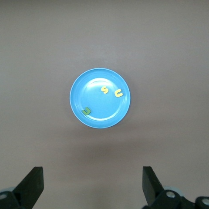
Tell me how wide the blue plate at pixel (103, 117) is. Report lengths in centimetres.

around 19.9 centimeters

